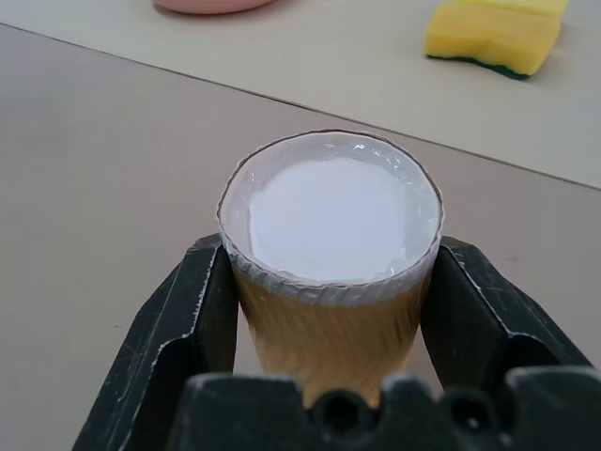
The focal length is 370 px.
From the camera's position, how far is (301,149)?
10.2 centimetres

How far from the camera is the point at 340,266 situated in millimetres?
72

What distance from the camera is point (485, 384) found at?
0.063 m

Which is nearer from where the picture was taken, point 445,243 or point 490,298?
point 490,298

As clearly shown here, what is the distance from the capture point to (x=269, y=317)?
3.06 inches

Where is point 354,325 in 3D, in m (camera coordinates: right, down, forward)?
(0.012, 0.020, 0.072)

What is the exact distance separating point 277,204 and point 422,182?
36 millimetres

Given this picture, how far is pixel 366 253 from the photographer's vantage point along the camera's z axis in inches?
2.96

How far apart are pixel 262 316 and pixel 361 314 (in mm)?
22

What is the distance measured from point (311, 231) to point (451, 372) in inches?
1.58

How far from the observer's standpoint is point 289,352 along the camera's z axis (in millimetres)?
80

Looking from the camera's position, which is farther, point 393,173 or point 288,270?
point 393,173

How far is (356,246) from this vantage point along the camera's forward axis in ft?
0.253

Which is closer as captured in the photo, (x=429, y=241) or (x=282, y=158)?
(x=429, y=241)

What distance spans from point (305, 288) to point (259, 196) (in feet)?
0.101

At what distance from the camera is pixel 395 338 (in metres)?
0.080

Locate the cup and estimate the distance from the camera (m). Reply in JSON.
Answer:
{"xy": [331, 283], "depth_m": 0.068}

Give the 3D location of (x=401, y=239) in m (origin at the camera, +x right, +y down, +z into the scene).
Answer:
(0.022, 0.003, 0.078)
